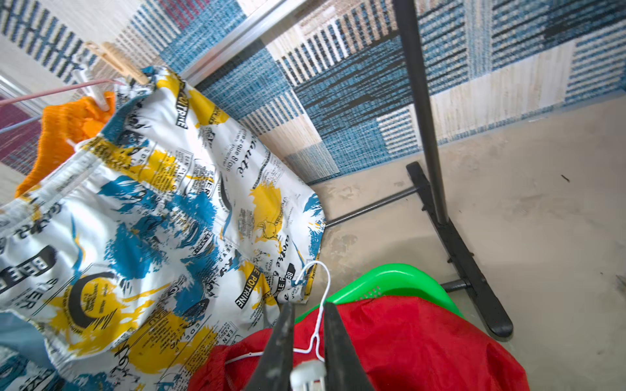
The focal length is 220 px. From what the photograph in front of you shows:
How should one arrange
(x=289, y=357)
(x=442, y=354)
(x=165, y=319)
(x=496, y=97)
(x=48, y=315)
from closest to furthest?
(x=289, y=357)
(x=442, y=354)
(x=48, y=315)
(x=165, y=319)
(x=496, y=97)

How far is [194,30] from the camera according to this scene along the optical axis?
0.421 m

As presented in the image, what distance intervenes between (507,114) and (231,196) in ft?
1.898

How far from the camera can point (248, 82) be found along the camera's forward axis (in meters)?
0.488

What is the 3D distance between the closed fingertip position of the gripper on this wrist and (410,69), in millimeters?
215

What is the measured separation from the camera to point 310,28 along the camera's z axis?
396 mm

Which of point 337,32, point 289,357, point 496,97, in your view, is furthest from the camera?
point 496,97

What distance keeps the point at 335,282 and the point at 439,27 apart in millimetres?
464

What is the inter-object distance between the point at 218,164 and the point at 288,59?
0.239 meters

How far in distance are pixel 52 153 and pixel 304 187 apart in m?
0.417

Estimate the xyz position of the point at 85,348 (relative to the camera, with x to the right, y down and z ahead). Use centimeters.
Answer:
(-26.0, 16.7, 25.4)

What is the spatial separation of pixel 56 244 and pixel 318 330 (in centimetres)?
32.7

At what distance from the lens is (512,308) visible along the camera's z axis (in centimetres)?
29.1

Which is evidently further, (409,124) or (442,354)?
(409,124)

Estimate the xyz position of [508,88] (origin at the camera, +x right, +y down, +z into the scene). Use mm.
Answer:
(376, -185, 414)

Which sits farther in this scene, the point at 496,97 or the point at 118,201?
the point at 496,97

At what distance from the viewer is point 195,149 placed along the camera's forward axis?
35.7cm

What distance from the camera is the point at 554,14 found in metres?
0.331

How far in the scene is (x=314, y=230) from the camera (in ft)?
1.707

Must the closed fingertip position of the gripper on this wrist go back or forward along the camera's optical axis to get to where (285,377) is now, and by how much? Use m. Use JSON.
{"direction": "back", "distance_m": 0.033}

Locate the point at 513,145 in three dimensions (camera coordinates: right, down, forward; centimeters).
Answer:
(38.0, -8.3, 40.9)

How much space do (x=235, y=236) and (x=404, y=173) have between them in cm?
38.8

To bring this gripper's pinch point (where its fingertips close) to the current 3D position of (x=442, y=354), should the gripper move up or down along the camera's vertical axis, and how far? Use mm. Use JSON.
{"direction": "down", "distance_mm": 97}

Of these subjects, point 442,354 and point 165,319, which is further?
point 165,319

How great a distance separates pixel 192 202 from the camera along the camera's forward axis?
0.372 metres

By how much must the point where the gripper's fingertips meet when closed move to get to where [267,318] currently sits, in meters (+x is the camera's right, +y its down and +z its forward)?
(-0.083, 0.179, 0.338)

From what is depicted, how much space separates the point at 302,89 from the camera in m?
0.483
